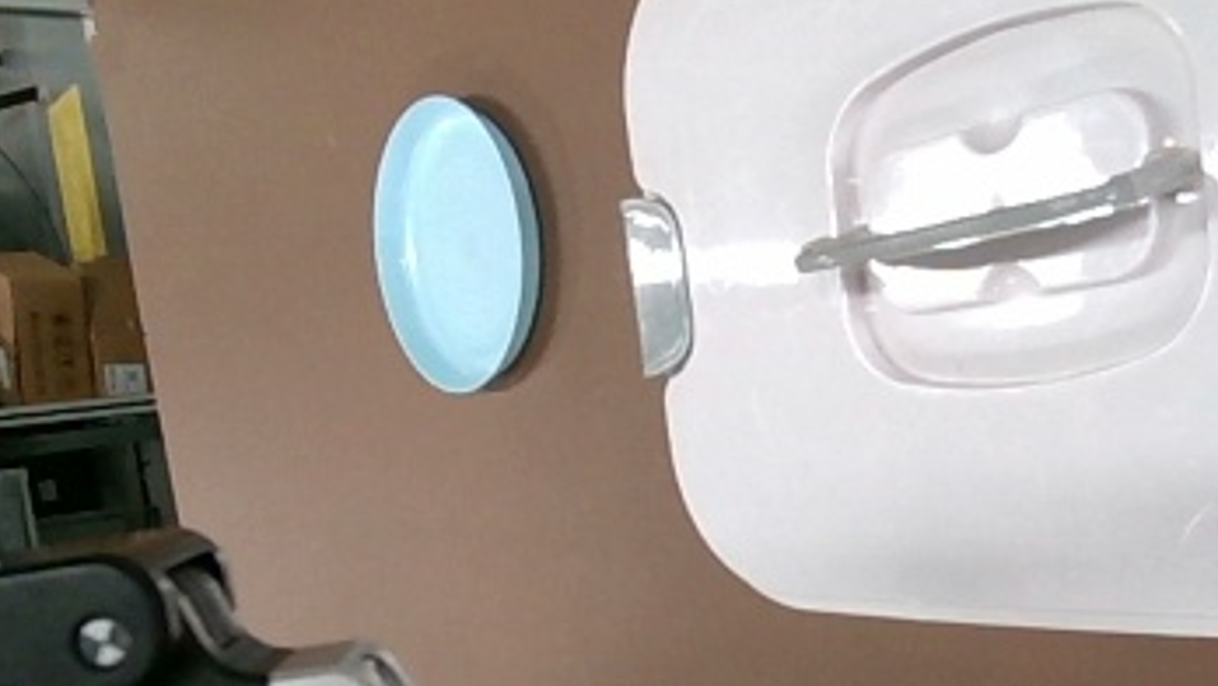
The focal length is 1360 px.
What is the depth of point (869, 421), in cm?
43.0
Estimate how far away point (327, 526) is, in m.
1.129
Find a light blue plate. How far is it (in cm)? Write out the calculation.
Pixel: (453, 208)
Edge pixels: (456, 99), (456, 390)
Size in the image = 390 - 99 = 291 px
Physical size ≈ 18.4 cm
Distance = focal length × physical size / size in the image = 1360 × 18.4 / 291 = 86.0 cm
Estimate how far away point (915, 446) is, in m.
0.419
